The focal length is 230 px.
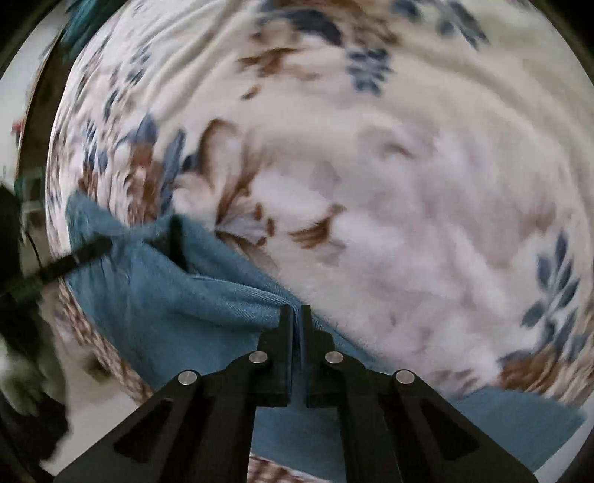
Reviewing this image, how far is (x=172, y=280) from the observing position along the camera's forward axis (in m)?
0.13

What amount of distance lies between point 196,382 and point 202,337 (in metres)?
0.07

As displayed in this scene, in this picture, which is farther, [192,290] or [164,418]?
[192,290]

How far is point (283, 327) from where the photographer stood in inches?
3.78

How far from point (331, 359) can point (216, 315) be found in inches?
2.92

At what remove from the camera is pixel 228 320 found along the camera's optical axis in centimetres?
11.8

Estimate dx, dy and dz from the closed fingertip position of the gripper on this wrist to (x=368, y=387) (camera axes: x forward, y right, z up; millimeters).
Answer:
(-72, 21, -4)

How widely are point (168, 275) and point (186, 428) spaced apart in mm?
106

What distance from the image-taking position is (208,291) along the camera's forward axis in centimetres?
12.2

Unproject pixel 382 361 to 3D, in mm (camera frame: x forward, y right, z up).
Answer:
(118, 52, -65)

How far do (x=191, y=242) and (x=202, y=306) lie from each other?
4.4 cm

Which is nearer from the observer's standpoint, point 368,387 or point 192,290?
point 368,387

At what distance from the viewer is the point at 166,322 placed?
13.4cm

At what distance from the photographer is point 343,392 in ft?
0.20

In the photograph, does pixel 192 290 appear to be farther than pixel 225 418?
Yes

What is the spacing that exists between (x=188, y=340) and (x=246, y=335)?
0.144ft

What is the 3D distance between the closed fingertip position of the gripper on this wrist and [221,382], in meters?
0.07

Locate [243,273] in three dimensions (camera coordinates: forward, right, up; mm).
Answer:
(126, -29, -12)

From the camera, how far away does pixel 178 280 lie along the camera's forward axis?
129mm

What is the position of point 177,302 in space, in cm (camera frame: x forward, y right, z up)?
(12.9, -7.5, -3.2)

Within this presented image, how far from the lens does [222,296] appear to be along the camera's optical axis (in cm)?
12.0

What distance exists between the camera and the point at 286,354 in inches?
3.12

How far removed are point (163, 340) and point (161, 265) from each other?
53 mm

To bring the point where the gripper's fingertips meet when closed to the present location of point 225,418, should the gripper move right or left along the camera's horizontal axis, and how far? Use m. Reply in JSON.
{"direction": "left", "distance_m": 0.020}
